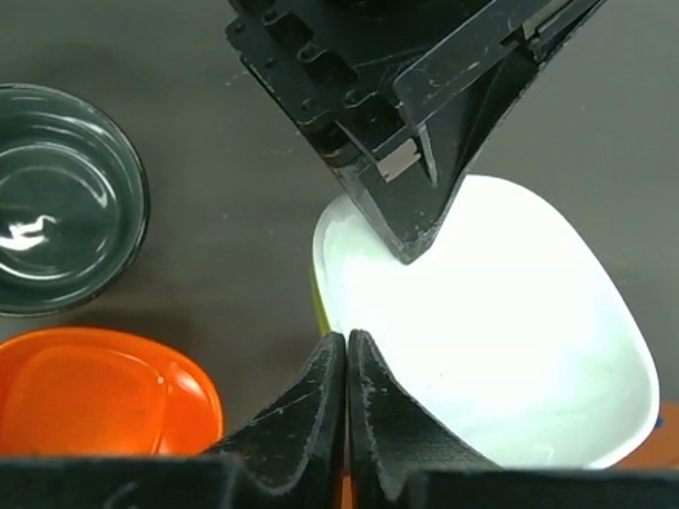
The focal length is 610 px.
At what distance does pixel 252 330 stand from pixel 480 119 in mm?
220

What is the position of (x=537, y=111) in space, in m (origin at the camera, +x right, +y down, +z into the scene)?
(0.145, -0.105, 0.438)

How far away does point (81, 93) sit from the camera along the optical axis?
1.056ft

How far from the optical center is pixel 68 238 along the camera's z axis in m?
0.314

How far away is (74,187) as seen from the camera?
313 mm

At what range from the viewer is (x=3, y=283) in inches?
11.32

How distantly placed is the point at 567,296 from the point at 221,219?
0.679ft

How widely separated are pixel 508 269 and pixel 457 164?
5.3 centimetres

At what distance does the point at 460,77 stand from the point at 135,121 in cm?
24.9

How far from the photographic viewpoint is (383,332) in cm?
19.8

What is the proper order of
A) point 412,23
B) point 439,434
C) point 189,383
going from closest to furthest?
point 439,434 < point 412,23 < point 189,383

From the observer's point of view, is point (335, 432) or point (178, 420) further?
point (178, 420)

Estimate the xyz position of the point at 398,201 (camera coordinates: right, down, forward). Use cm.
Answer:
(1.7, -1.5, 17.6)

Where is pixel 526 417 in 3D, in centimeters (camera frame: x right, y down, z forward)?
(6.1, 5.3, 19.3)

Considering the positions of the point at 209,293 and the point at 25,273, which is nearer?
the point at 25,273

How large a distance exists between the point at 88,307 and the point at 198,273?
0.060 m

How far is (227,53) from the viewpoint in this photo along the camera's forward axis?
0.351 m

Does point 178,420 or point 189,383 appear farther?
point 178,420

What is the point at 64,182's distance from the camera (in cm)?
31.2

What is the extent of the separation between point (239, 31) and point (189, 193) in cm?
19.7

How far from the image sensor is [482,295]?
0.217 m

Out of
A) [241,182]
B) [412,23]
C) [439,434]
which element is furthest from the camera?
[241,182]

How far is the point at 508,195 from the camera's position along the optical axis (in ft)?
0.696
